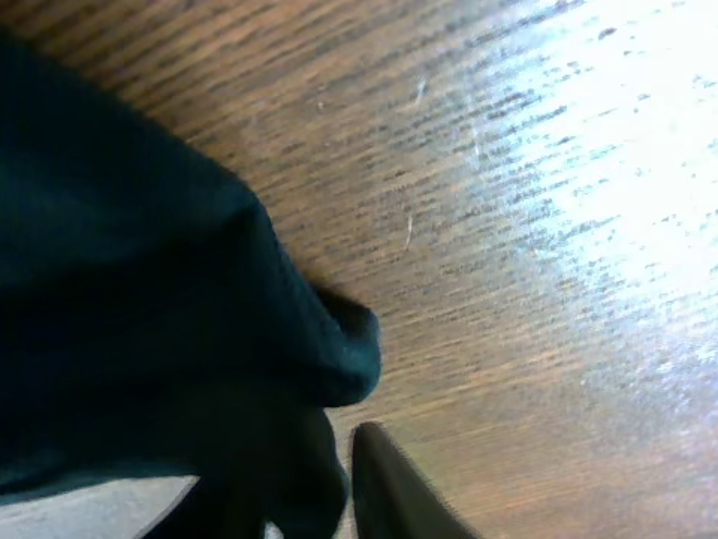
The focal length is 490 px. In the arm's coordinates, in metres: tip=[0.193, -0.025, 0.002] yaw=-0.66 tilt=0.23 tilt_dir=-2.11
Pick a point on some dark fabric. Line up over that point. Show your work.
Dark fabric: pixel (91, 337)
Where the gripper would land: (309, 422)
Gap right in the picture ≈ -0.040 m
Gap up in the picture ≈ 0.020 m
Picture right, in the arm's axes = (cos(yaw), sin(yaw)) = (cos(-0.66), sin(-0.66)) = (0.790, -0.613)
Picture up, in the arm's axes = (-sin(yaw), cos(yaw)) = (0.613, 0.790)
Move = gap right * picture right + gap up * picture up = -0.040 * (0.790, -0.613) + 0.020 * (0.613, 0.790) = (-0.019, 0.040) m
Target = tip + move = (0.193, -0.025) + (-0.019, 0.040) = (0.174, 0.015) m
Distance to move = sqrt((-0.019)^2 + 0.040^2) = 0.044 m
Lined up before the move (within 0.02 m)? 0.044 >= 0.02, so no
